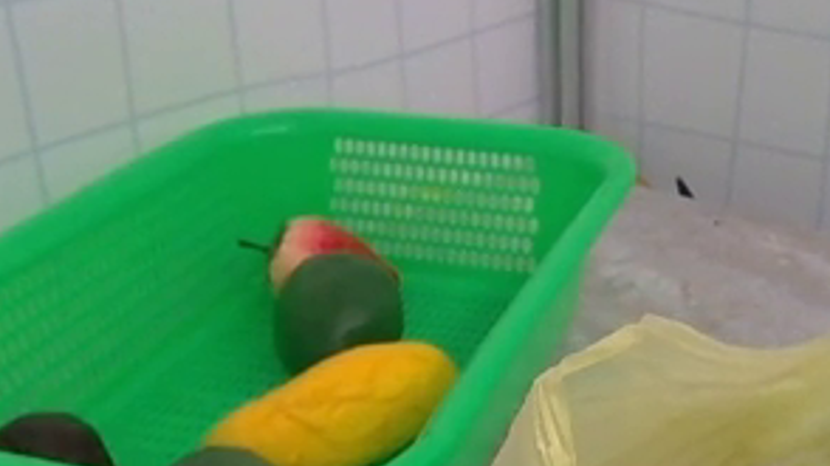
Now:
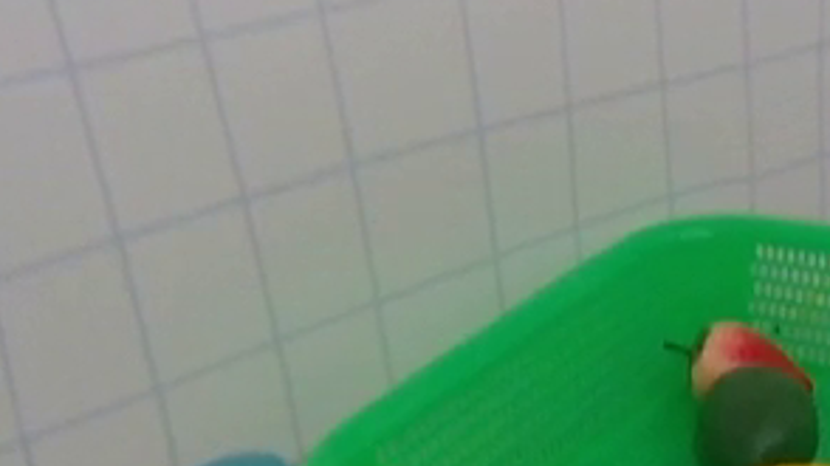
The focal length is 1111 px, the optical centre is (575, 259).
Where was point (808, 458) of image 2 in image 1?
[393, 338]
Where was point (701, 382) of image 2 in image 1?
[279, 275]
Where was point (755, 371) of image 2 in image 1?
[336, 260]
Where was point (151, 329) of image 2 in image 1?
out of view
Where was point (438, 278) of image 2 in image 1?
out of view
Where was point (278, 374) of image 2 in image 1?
out of view
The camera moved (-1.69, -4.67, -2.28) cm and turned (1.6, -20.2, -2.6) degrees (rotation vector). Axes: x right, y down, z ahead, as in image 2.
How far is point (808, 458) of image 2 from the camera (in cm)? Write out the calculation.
Match in image 1: (393, 338)
Lens distortion: small
Without the rotation = (393, 338) rotated by (-1.6, 20.2, 2.6) degrees = (785, 371)
Parallax in y = 371 - 458 = -87 px
Pixels from centre = 371 - 259 = 112 px
Depth = (focal length * move down - pixels from centre * move ahead) / parallax = (1111 * (-4.67) - 112 * (-2.28)) / (-87) = (-5188.37 - (-255.36)) / (-87) = -4933.01 / (-87) = 56.7 cm
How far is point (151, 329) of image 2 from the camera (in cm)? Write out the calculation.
Match in image 1: out of view, so can't triangulate
Depth by eye: about 55.3 cm
